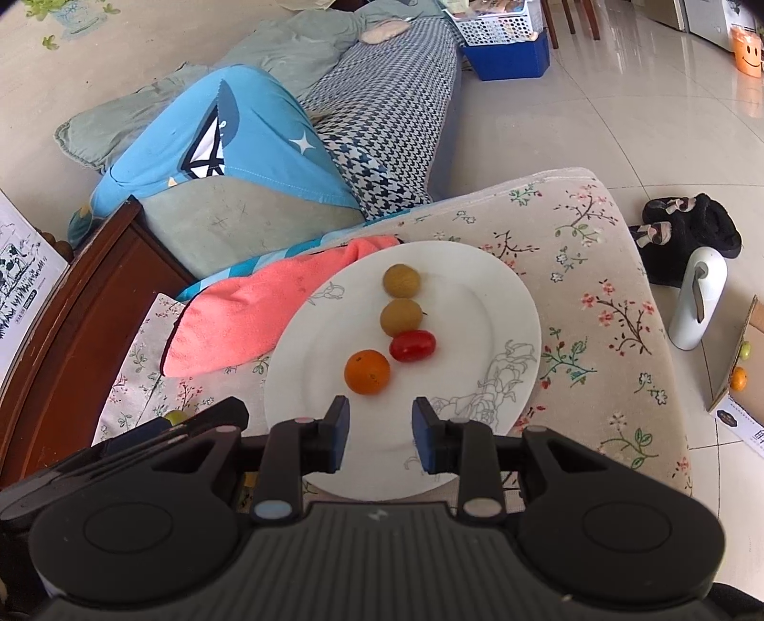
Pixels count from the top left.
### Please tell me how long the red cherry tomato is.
3 cm

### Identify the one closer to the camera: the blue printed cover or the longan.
the longan

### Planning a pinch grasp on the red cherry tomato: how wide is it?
2 cm

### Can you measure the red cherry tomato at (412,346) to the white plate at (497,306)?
6 cm

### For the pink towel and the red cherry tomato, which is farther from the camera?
the pink towel

